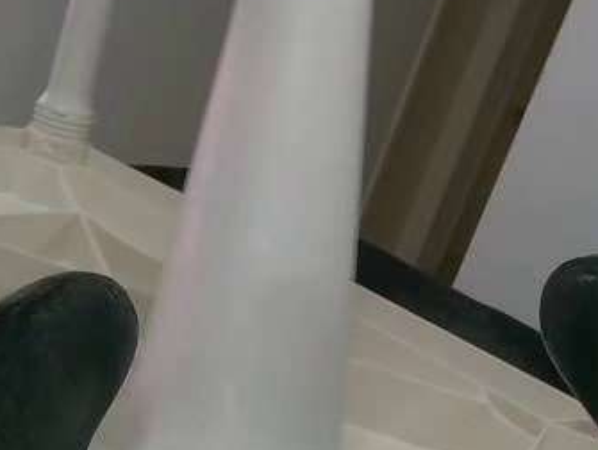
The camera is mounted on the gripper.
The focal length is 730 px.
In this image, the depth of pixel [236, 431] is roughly 9.8cm.
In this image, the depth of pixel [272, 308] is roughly 11.6cm.
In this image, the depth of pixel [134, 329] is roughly 9.4cm.
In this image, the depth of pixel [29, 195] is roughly 49.7cm.
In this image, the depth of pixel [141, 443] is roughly 9.5cm.
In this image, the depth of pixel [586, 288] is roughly 9.1cm.
